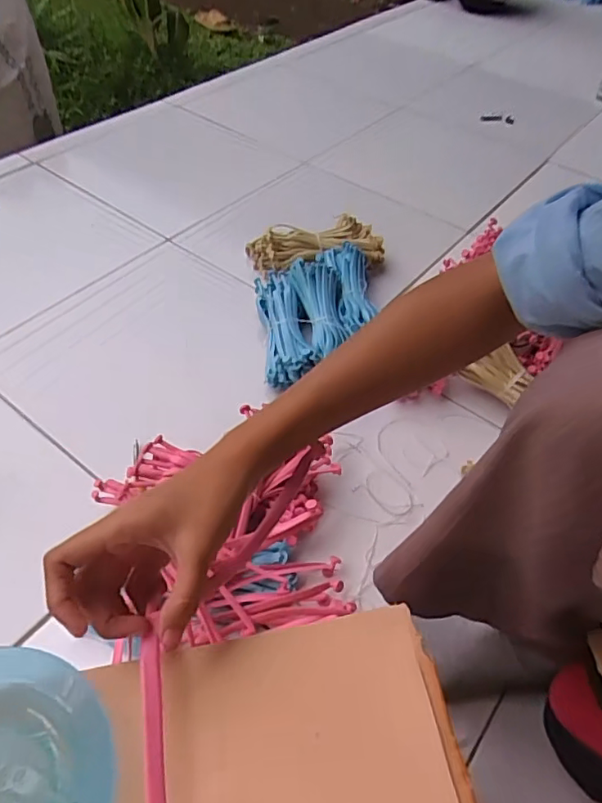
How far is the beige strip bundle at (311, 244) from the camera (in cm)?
92.8
